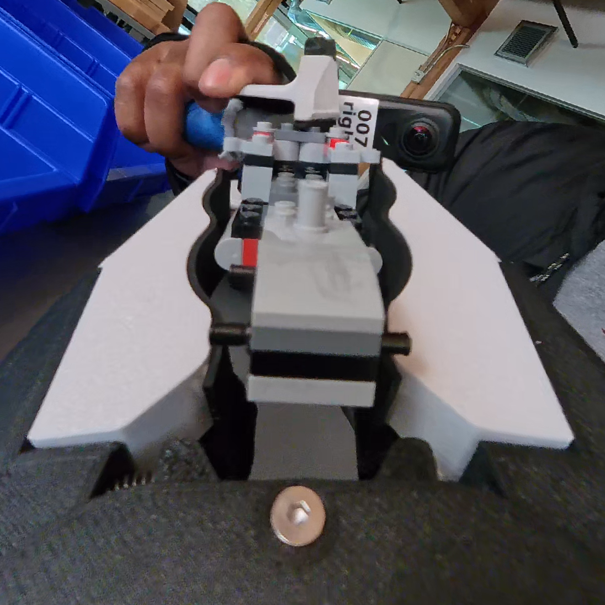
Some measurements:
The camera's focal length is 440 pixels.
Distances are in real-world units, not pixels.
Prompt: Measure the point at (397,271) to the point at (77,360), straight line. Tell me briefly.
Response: Estimated: 0.064 meters.

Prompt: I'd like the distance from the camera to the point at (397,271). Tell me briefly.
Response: Maybe 0.098 meters.

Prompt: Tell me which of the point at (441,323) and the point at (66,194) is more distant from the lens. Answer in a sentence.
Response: I'd go with the point at (66,194).

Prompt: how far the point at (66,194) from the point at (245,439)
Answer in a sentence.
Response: It comes to 0.174 meters.

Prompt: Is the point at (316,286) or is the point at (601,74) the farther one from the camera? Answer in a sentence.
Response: The point at (601,74) is deeper.

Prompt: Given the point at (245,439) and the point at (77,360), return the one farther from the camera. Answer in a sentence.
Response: The point at (245,439) is further away.

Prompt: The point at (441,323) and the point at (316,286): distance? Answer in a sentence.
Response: That's roughly 0.029 meters.

